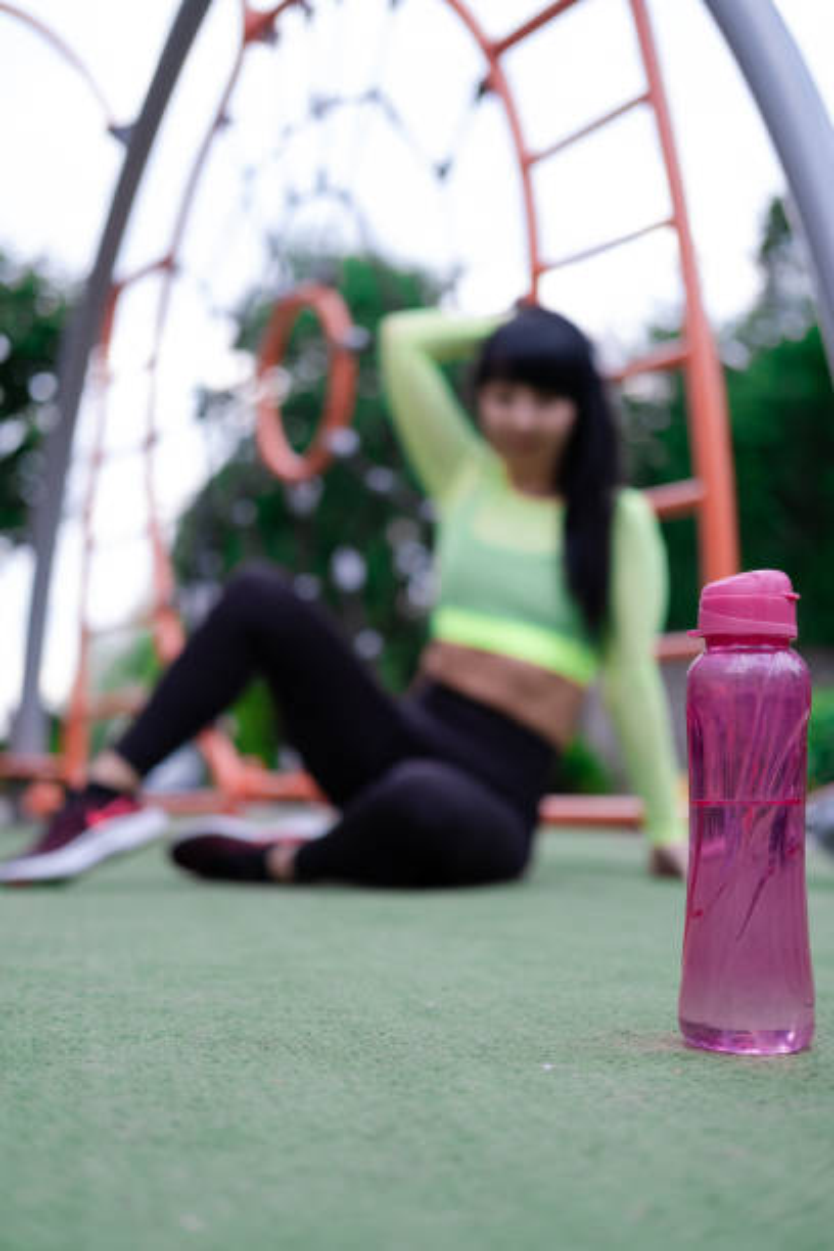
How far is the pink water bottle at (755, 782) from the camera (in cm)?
79.2
